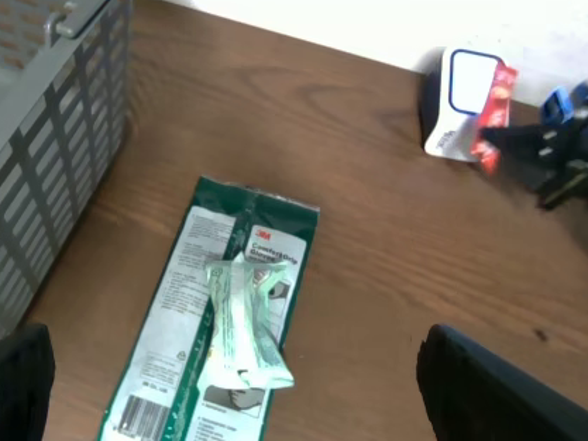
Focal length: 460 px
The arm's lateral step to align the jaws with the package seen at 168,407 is 56 mm to the left.
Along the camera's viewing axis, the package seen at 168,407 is 395 mm out.
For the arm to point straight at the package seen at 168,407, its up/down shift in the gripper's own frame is 273 mm down.
